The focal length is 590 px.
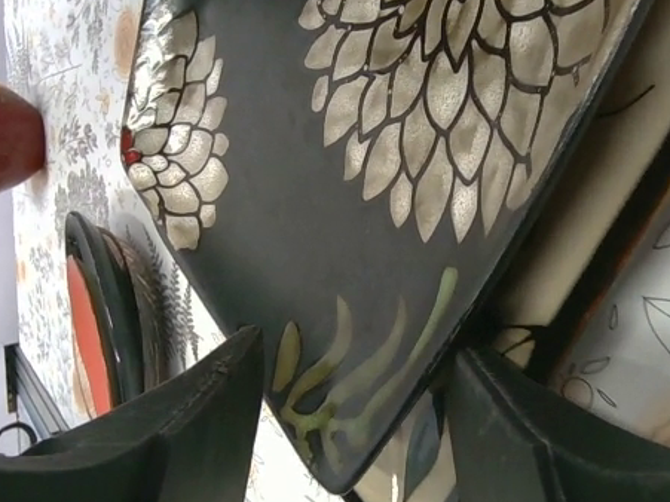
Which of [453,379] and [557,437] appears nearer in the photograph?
[557,437]

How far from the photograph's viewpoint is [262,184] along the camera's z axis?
207 millimetres

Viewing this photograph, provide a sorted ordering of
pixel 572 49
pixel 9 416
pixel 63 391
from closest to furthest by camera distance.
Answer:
pixel 572 49 → pixel 63 391 → pixel 9 416

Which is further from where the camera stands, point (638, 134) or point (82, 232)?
point (82, 232)

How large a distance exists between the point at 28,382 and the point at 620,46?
748 millimetres

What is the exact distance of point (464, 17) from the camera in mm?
133

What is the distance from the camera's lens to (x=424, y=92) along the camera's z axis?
145 millimetres

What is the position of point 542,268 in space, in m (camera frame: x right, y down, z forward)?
(0.045, 0.004, 0.124)

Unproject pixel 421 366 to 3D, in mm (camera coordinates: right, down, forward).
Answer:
(21, 28, 139)

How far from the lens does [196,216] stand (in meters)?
0.236

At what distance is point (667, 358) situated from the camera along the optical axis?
121 millimetres

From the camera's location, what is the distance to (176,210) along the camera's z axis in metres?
0.243

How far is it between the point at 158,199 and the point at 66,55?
28.1 centimetres

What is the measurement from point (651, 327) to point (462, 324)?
41mm

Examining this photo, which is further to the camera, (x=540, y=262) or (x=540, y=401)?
(x=540, y=262)

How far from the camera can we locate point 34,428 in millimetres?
693

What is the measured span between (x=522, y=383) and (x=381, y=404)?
5.6 centimetres

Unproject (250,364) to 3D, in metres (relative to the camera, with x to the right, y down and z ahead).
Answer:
(-0.018, 0.025, 0.127)

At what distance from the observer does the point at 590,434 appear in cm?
7.8

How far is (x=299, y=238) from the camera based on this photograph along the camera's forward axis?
0.191m

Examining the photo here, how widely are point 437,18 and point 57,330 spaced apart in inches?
20.56

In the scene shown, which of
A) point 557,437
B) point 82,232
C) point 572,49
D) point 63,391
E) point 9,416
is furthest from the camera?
point 9,416

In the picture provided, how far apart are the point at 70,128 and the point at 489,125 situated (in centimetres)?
42.0
